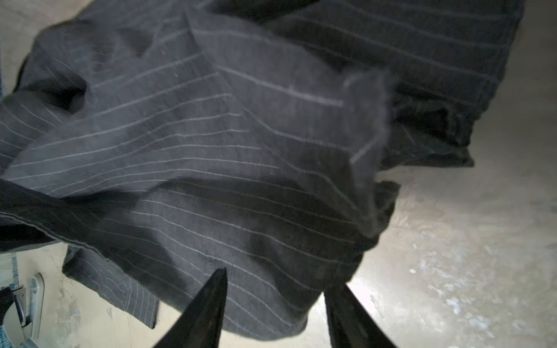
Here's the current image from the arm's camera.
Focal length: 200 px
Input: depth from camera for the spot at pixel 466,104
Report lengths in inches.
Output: 4in
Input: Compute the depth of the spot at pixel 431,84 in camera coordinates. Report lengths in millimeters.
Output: 105mm
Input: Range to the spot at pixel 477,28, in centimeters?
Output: 10cm
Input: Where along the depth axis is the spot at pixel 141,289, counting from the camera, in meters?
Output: 0.26m
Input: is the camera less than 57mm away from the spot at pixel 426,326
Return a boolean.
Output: False
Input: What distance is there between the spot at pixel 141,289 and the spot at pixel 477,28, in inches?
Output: 15in
